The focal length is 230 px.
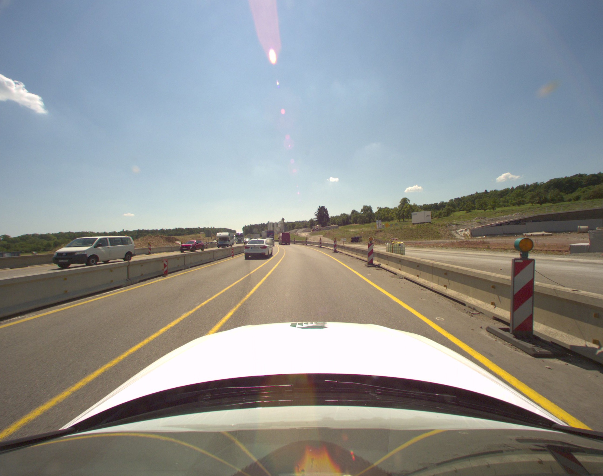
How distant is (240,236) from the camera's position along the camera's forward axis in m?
76.6

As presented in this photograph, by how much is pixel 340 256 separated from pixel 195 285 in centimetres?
1255

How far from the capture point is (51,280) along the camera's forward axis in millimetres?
5398

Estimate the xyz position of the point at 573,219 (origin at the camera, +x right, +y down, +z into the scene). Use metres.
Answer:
(51.04, -3.26, 43.04)

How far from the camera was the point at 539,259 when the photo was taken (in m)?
14.4

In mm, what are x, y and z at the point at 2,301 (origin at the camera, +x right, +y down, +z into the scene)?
(-6057, 1278, 4506)

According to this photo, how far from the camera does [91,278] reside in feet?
21.1

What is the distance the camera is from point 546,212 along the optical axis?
54002mm

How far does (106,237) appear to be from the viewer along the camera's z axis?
51.4 ft

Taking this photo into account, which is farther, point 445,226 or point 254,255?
point 445,226

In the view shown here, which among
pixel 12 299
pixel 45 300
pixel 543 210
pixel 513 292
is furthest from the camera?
pixel 543 210

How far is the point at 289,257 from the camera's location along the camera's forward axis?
55.5ft

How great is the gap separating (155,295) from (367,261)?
29.3 feet

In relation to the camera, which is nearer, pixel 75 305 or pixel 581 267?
pixel 75 305

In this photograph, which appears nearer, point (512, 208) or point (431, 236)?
point (431, 236)

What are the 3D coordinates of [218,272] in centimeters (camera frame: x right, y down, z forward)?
(-391, 157, 1008)

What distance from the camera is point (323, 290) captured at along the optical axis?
20.9ft

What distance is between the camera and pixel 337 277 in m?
8.52

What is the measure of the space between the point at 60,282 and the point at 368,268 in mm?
10573

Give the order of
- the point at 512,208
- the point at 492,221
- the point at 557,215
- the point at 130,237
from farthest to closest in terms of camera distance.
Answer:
the point at 512,208 → the point at 492,221 → the point at 557,215 → the point at 130,237

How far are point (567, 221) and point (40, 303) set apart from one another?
6830 centimetres

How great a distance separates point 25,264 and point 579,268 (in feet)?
109

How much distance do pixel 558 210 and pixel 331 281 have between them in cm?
7375
